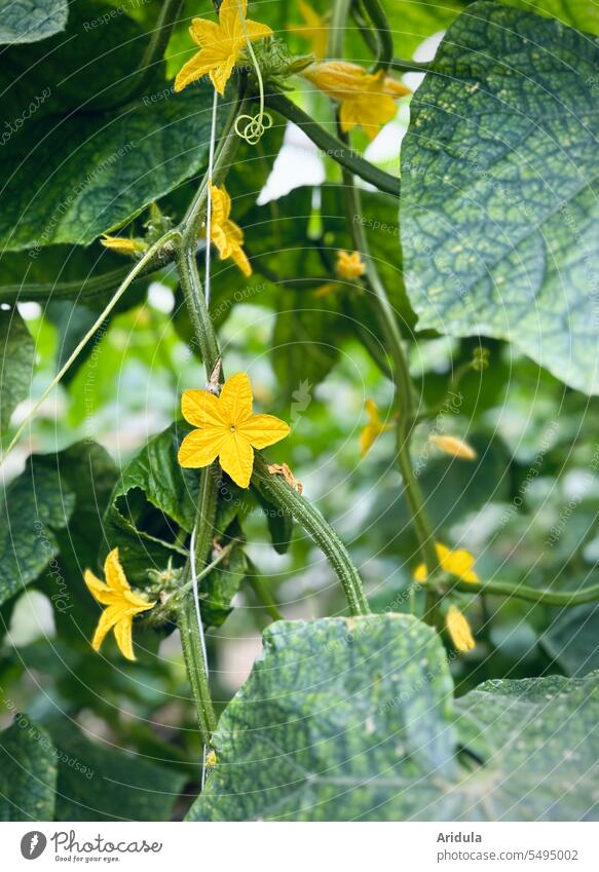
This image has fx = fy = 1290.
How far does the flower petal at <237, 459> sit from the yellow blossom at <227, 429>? 0.5 inches
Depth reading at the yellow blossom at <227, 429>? 19.7 inches
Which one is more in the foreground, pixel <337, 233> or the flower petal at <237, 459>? The flower petal at <237, 459>
